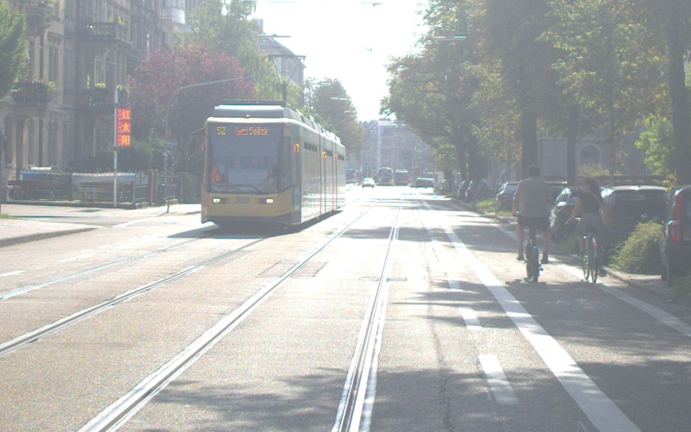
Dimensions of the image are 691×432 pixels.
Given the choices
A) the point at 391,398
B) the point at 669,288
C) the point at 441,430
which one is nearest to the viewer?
the point at 441,430

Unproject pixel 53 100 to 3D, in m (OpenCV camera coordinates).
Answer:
(-12.95, -5.08, 78.48)

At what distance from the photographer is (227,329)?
58.4 ft

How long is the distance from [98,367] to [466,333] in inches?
186

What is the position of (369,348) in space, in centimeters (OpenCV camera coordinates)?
(22, 120, 1615)

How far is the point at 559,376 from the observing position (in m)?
13.9

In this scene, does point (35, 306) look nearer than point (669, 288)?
Yes

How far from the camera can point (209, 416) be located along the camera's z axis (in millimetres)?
11244

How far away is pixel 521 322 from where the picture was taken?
19.2 metres

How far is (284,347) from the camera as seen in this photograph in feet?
52.1

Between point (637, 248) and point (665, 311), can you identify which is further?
point (637, 248)

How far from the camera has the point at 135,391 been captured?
1262 centimetres

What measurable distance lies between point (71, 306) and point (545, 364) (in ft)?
23.8

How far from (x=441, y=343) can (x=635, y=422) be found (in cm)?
530

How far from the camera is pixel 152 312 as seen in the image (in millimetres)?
19549

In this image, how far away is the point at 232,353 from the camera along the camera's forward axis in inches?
610

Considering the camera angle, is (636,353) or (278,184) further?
(278,184)

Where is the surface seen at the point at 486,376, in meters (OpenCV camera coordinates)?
(1.11, 1.24, 13.88)

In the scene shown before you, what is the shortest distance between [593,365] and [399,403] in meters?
3.27

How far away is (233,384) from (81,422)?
2344 millimetres

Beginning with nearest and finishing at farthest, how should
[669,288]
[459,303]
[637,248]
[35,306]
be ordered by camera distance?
[35,306] < [459,303] < [669,288] < [637,248]

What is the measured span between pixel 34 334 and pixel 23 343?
87 centimetres

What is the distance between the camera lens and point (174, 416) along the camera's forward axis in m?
11.4
